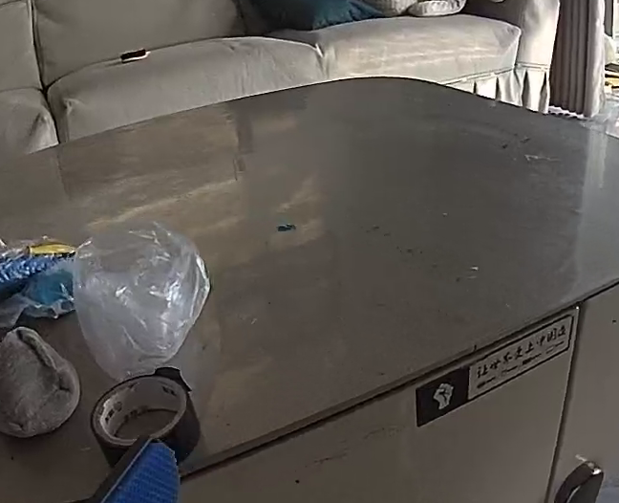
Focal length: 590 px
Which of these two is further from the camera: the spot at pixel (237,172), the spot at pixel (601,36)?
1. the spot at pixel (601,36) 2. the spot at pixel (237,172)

1

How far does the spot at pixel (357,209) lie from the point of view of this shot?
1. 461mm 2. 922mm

1

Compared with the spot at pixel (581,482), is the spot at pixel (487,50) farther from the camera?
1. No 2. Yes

2

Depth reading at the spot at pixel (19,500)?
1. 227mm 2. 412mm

1

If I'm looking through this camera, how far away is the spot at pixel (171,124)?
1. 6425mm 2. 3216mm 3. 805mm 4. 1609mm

3

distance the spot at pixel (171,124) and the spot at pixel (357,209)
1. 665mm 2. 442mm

2

